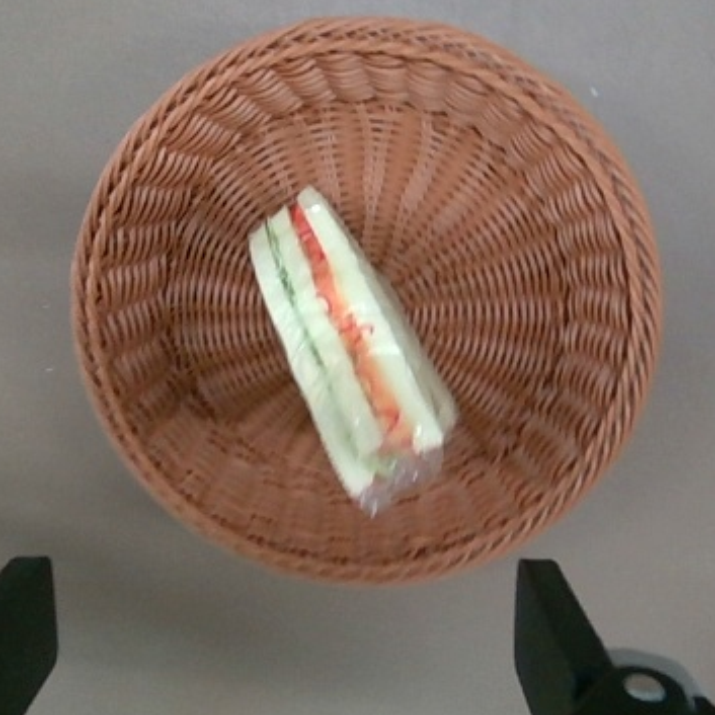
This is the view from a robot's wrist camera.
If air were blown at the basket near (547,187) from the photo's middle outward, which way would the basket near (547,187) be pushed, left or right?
right
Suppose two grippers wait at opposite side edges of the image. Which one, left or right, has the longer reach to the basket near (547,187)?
left
